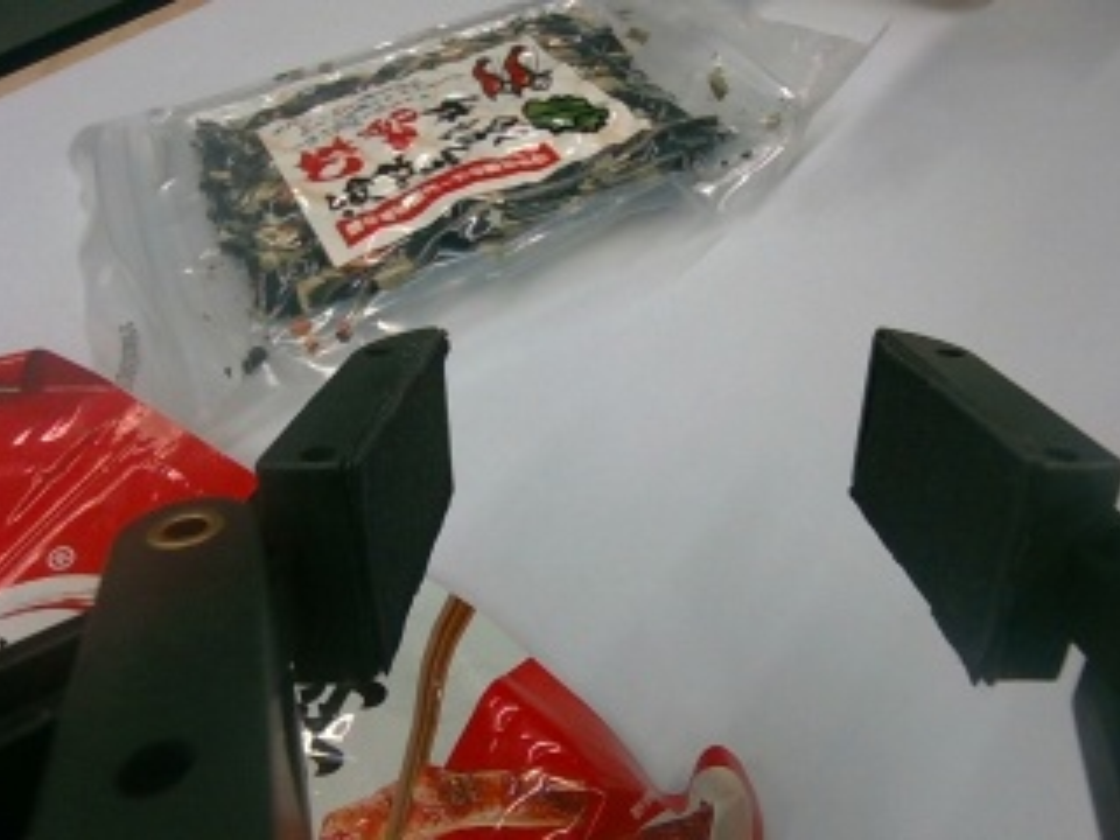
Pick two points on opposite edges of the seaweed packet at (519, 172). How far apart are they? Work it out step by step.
Actual size ≈ 27.5 cm
Endpoints: (89, 296), (839, 81)
Size in pixels = √((839 − 89)² + (296 − 81)²) = 780 px
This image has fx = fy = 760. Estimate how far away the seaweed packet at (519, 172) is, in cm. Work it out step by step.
Distance from the camera = focal length × actual size / size in pixels = 760 × 27.5 / 780 = 26.8 cm
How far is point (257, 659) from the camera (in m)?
0.058
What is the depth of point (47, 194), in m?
0.299
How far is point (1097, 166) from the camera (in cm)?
26.4
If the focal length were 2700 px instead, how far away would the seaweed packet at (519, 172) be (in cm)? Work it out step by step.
Distance from the camera = focal length × actual size / size in pixels = 2700 × 27.5 / 780 = 95.2 cm
